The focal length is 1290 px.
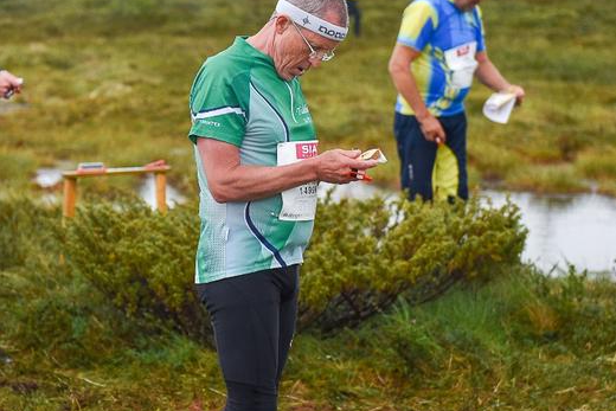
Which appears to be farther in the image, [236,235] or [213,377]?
[213,377]

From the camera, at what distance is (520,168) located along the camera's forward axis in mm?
13750

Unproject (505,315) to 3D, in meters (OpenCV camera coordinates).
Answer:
(1.06, 0.59, 7.02)

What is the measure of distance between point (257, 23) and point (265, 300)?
25464 mm

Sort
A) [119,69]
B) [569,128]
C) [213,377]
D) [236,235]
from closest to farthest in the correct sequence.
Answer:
1. [236,235]
2. [213,377]
3. [569,128]
4. [119,69]

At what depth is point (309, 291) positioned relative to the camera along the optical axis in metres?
6.29

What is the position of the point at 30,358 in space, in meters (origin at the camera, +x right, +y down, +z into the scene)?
(-1.40, 0.77, 6.45)

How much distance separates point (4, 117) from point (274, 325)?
1424 centimetres

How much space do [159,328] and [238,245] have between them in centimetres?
299

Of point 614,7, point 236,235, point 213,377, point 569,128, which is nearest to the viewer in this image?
point 236,235

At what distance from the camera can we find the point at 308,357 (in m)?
6.38

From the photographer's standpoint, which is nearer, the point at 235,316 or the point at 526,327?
the point at 235,316

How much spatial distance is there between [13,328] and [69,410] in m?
1.23

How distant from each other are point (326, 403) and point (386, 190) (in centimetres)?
671

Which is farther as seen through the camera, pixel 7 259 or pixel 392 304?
pixel 7 259

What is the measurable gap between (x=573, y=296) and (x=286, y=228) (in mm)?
4019

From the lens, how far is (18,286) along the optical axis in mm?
7408

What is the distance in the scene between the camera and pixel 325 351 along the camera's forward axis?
6.48 metres

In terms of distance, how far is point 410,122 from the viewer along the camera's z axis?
7487 mm

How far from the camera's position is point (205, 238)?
3.74 m

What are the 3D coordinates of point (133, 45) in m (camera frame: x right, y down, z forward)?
(-3.46, -3.17, 25.44)

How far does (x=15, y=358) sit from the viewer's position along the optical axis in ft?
21.2

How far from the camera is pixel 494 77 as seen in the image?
773 cm
